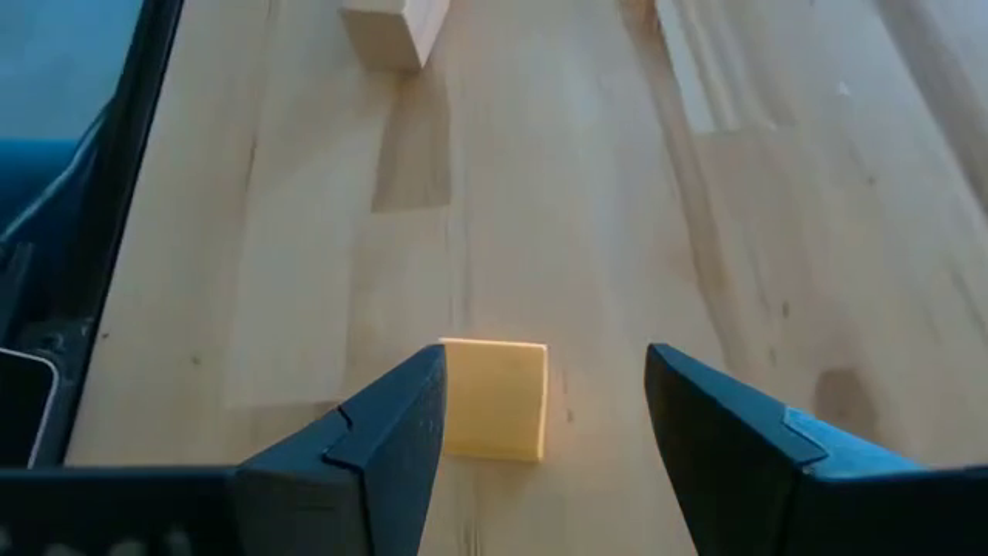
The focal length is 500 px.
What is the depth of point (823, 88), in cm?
19.9
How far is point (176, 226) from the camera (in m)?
0.197
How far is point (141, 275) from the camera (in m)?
0.190
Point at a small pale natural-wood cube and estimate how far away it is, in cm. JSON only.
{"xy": [392, 25], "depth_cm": 20.1}
